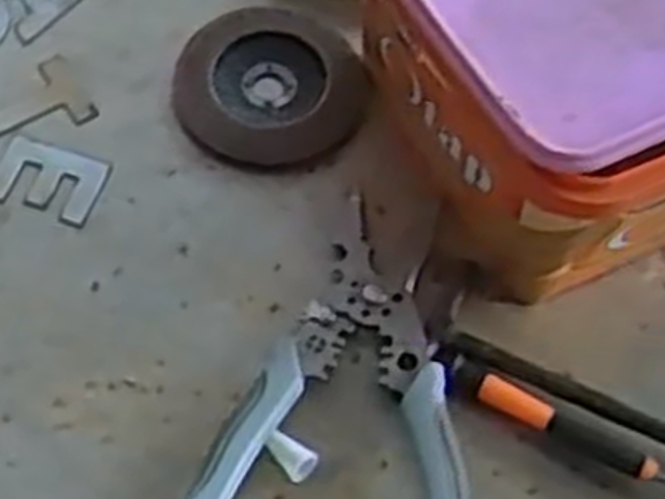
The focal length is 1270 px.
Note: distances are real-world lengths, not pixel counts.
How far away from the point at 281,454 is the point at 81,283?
12.5 centimetres

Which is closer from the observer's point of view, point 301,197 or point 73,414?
point 73,414

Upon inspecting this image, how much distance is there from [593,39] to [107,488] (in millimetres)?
273

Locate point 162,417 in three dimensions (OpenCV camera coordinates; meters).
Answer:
(-0.075, 0.074, 0.557)

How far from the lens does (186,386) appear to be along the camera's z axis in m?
0.563

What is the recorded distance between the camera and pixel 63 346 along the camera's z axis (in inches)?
22.27

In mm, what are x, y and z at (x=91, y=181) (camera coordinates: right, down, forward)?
(-118, -33, 614)

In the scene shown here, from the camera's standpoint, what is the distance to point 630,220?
548 millimetres

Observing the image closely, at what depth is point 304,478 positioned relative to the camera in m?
0.542

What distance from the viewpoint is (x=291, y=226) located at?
606 mm

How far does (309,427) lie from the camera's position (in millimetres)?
554

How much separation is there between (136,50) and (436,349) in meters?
0.223

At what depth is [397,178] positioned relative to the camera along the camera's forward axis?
24.43 inches

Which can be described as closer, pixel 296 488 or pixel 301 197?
pixel 296 488

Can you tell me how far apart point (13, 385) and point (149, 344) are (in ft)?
0.206

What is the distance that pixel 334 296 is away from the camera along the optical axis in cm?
58.1

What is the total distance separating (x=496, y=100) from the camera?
49.1 centimetres

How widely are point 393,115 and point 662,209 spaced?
138 mm

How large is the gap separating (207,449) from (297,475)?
0.137 ft

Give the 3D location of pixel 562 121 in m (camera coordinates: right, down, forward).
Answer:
(0.086, -0.048, 0.484)

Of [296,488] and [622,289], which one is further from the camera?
[622,289]
